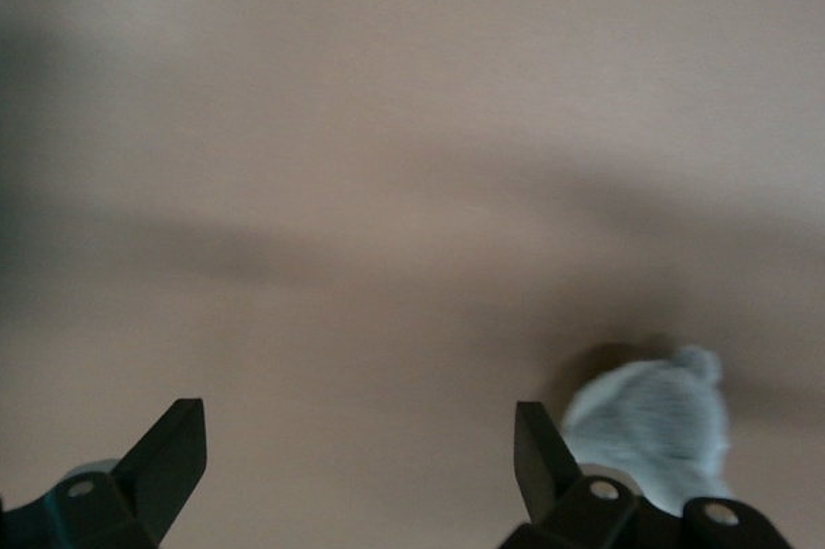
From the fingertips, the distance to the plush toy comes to 198 mm.
